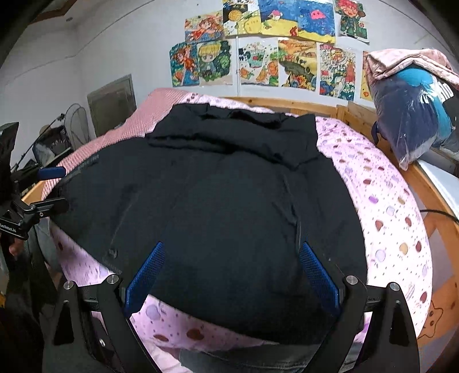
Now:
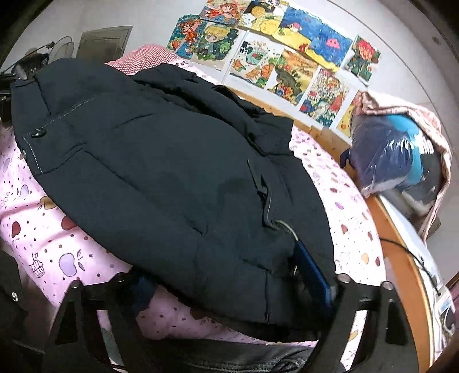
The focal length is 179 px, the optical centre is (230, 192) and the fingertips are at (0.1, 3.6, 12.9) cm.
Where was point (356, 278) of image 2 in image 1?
[393, 273]
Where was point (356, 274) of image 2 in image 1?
[394, 268]
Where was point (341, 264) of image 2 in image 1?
[377, 263]
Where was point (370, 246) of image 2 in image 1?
[409, 232]
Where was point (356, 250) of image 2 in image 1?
[393, 243]
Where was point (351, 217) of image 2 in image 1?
[386, 208]
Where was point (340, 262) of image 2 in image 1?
[376, 261]
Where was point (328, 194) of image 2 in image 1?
[362, 189]
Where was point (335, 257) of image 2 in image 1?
[369, 258]
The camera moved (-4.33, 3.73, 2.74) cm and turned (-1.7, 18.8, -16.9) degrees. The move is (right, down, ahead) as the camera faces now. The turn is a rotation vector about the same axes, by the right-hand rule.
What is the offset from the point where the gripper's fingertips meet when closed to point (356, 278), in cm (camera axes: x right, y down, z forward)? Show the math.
In image 1: (393, 273)
Lens distortion: too large to triangulate
Depth by eye ≈ 16.3 cm
Right of the camera ≈ 15.8 cm
Down from the camera ≈ 10.8 cm
Offset = (right, down, depth) − fingertips = (15.8, 10.8, 16.3) − (0.1, 3.6, 12.9) = (15.7, 7.2, 3.4) cm
Between the fingers? no
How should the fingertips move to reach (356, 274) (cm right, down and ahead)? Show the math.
In image 1: (394, 268)
Lens distortion: too large to triangulate
Depth by eye ≈ 16.6 cm
Right of the camera ≈ 16.1 cm
Down from the camera ≈ 10.4 cm
Offset = (right, down, depth) − fingertips = (16.1, 10.4, 16.6) − (0.1, 3.6, 12.9) = (16.0, 6.8, 3.7) cm
Between the fingers? no
